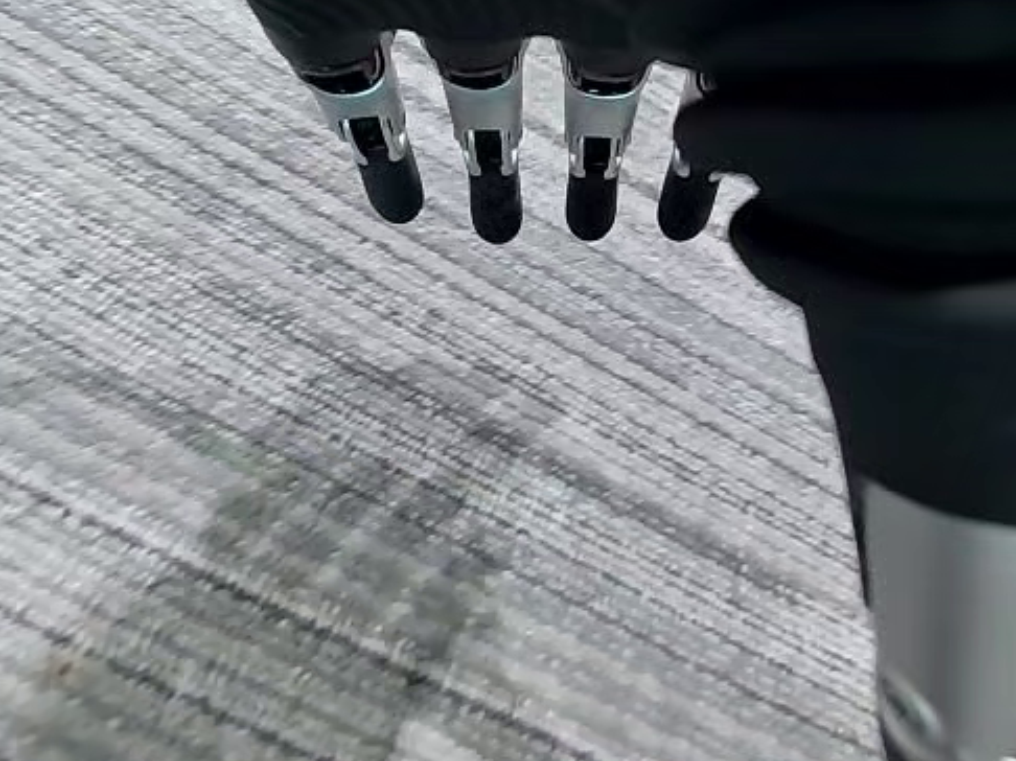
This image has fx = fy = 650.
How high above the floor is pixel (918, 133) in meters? 0.20m
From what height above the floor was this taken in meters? 0.21m
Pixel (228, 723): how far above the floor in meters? 0.00m
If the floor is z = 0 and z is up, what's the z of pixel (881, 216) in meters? 0.19m
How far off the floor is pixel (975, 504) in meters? 0.18m
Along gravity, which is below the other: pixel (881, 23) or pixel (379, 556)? pixel (379, 556)
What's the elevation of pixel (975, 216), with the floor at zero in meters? 0.19m
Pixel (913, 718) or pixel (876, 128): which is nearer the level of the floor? pixel (913, 718)
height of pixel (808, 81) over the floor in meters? 0.19m
